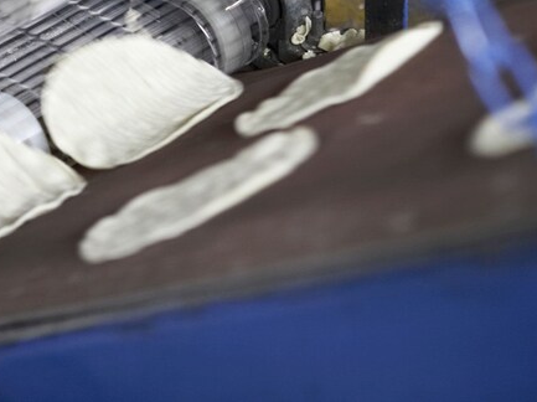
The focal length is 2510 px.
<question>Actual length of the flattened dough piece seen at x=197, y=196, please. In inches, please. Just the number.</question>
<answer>5.5</answer>
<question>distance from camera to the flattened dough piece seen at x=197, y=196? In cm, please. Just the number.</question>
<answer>132.1</answer>
